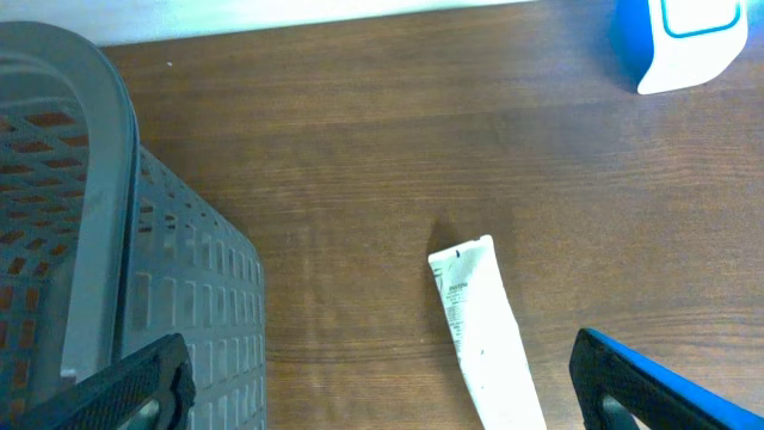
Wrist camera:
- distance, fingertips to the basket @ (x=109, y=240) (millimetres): 114
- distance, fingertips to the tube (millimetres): 286
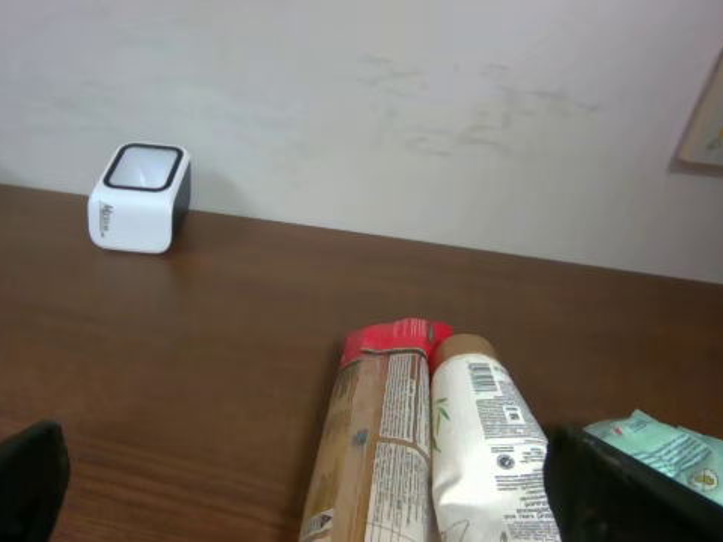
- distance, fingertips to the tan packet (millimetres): 177
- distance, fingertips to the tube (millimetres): 177
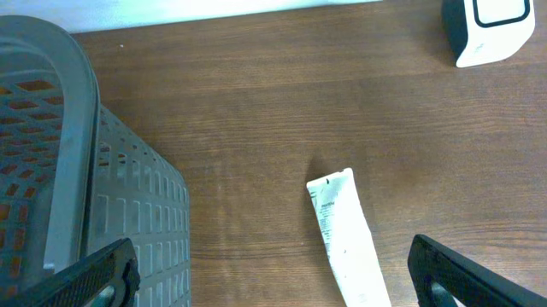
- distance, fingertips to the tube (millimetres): 286
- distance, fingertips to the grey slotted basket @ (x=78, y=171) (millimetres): 114
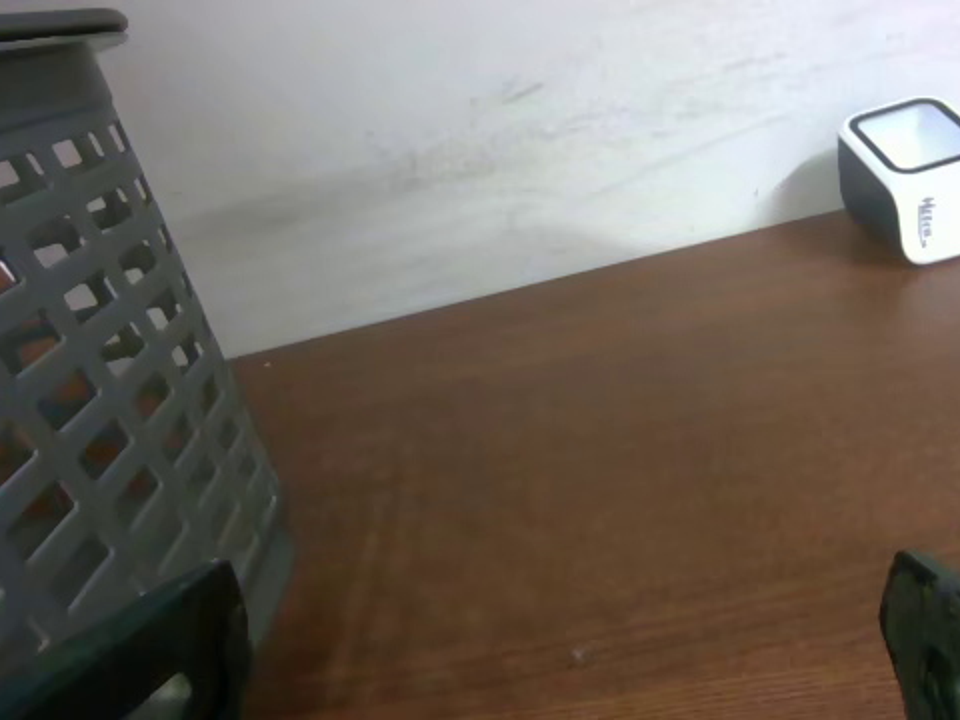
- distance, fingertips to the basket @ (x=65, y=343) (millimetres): 223
